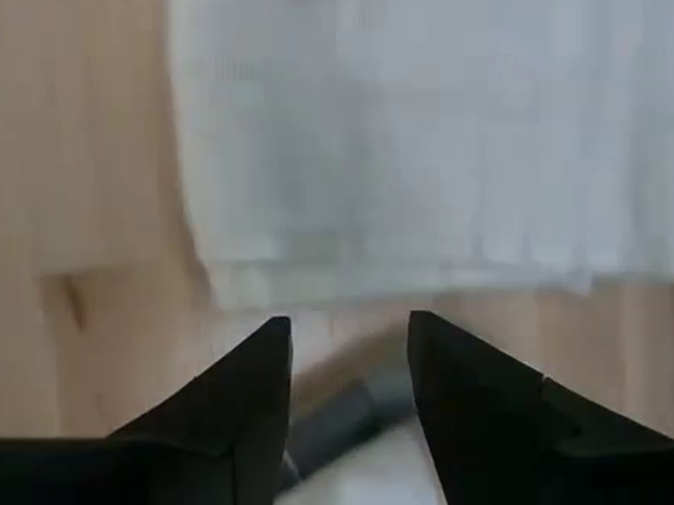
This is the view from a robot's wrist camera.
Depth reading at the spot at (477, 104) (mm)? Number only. 190
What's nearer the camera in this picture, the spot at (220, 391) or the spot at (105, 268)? spot at (220, 391)
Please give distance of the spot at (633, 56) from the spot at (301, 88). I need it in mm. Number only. 137
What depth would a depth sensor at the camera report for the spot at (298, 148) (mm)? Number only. 172
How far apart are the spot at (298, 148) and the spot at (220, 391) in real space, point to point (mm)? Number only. 117
